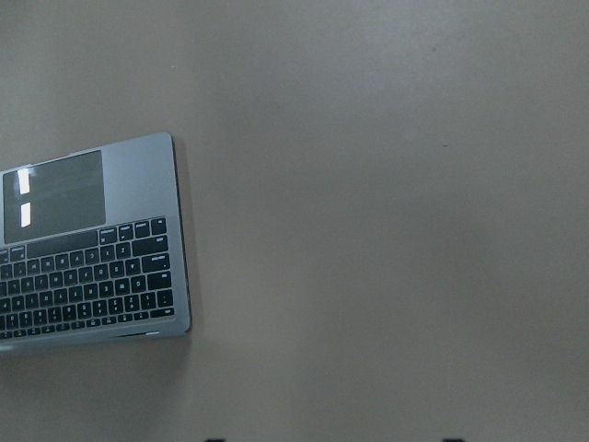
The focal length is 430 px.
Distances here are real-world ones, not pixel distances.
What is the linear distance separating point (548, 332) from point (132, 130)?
455 millimetres

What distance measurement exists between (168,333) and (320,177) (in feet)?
0.711

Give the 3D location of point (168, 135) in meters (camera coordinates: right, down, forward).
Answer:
(-0.135, -0.090, 0.455)

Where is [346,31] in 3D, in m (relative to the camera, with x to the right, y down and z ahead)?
(0.051, -0.190, 0.430)

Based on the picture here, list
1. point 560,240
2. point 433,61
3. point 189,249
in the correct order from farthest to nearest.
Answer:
1. point 189,249
2. point 433,61
3. point 560,240

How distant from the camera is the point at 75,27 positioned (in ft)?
1.694

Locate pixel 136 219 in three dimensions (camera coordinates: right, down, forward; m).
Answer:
(-0.168, 0.000, 0.449)

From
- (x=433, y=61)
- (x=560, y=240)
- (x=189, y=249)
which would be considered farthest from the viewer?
(x=189, y=249)

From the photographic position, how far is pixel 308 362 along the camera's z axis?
396mm

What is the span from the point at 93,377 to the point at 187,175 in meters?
0.234

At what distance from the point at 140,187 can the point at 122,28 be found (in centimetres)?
20.0

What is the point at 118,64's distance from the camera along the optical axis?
0.493 meters

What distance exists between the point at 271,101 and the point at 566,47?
27.6cm

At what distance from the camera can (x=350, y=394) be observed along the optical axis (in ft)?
1.260

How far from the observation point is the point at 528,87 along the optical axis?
1.252 ft

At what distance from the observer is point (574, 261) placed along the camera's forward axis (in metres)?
0.355

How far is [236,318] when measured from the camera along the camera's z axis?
0.419 meters

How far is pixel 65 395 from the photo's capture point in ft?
1.485

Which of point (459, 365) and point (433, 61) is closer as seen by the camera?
point (459, 365)

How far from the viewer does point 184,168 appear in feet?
1.489

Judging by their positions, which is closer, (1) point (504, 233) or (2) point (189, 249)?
(1) point (504, 233)

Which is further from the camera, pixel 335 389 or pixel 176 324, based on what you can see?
pixel 176 324

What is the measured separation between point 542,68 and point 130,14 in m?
0.445
